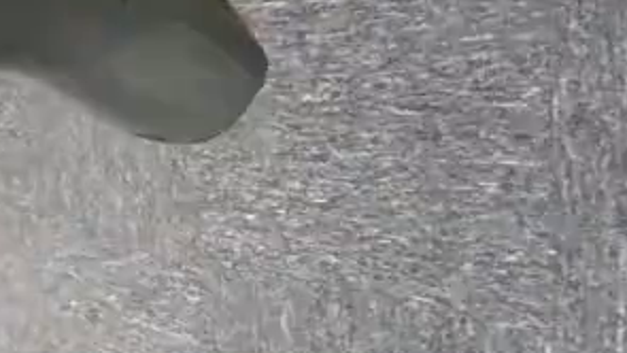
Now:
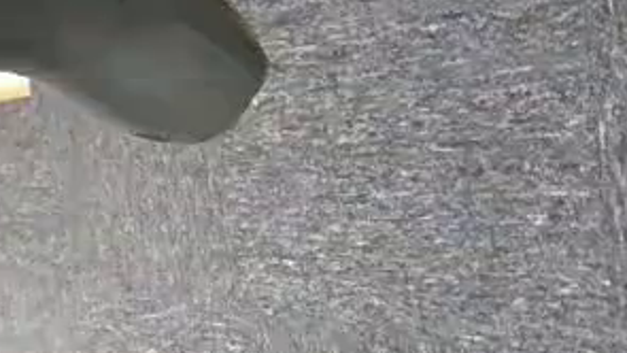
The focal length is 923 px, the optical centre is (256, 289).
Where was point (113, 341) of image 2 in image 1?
[75, 286]
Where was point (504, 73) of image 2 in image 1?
[466, 40]
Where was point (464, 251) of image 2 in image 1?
[418, 214]
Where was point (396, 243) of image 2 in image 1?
[354, 203]
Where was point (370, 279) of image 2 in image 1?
[327, 237]
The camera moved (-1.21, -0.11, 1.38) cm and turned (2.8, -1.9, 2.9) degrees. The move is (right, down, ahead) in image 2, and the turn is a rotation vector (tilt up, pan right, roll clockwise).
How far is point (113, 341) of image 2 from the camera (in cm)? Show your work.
Same point in image 1: (75, 286)
Lens distortion: small
Without the rotation = (75, 286) rotated by (-2.8, 1.9, -2.9) degrees = (108, 339)
Shift in x = 108 − 113 = -5 px, too small to triangulate
Estimated depth ≈ 126.2 cm
